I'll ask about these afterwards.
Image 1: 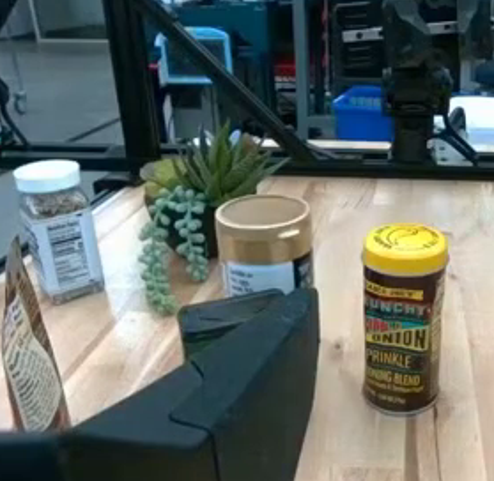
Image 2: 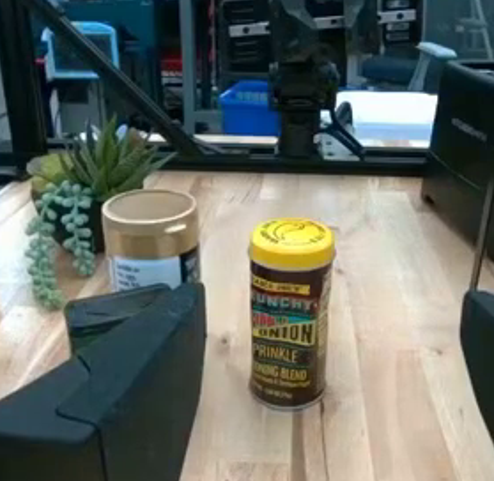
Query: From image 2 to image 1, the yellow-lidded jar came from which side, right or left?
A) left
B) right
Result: A
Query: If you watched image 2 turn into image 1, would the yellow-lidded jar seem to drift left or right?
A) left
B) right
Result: B
